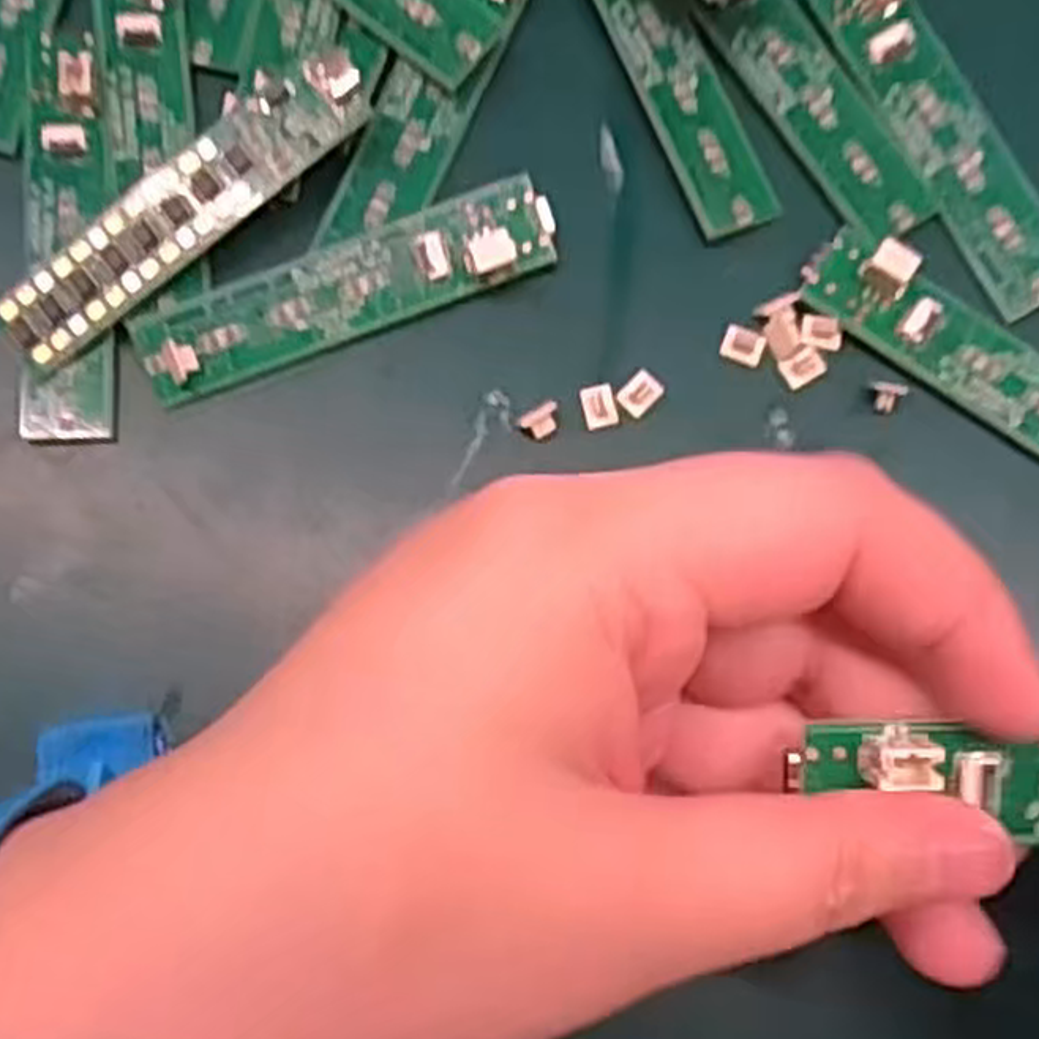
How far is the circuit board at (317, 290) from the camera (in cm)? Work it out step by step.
Edge pixels: (141, 369), (552, 214)
True span: about 8.5 cm
Span in pixels = sqrt((552 - 141)^2 + (369 - 214)^2) = 439 px
Focal length: about 1180 px
Depth = focal length * true span / span in pixels = 1180 * 8.5 / 439 = 22.8 cm
